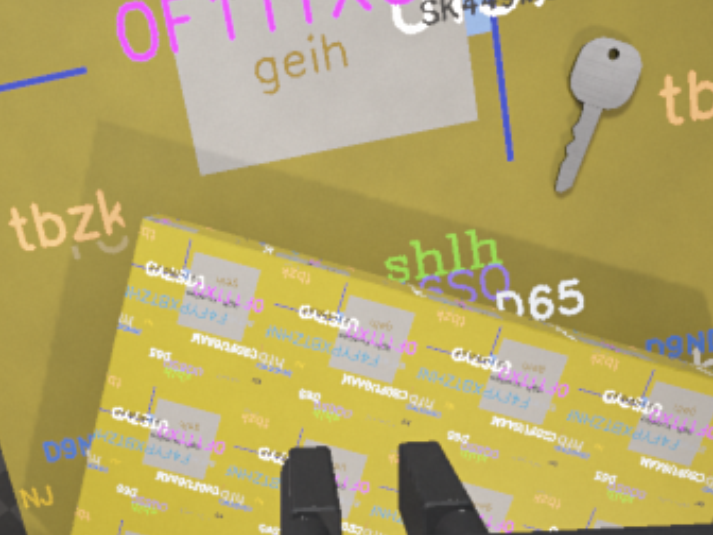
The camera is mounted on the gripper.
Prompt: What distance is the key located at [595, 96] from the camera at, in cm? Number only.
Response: 23.6

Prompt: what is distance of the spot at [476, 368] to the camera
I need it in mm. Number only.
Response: 226

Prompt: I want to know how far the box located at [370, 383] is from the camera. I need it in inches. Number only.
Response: 8.8

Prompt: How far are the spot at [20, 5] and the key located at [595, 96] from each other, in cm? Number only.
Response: 20.5

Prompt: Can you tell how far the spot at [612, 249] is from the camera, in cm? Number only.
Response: 24.9

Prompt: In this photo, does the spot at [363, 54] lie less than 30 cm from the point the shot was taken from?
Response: Yes.

